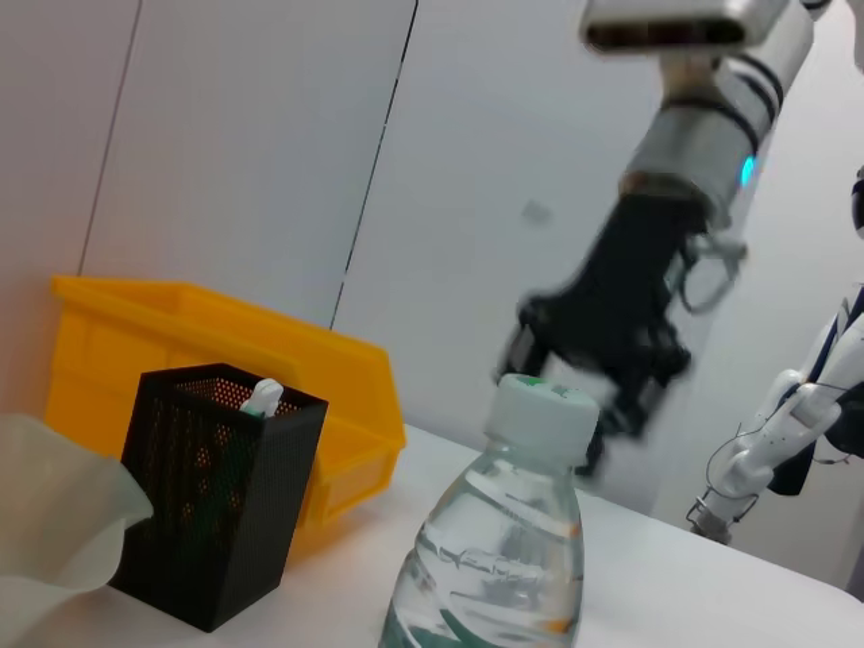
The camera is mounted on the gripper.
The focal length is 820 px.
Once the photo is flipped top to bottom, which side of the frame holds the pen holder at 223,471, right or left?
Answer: left
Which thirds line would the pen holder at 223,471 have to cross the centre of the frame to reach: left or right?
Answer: right
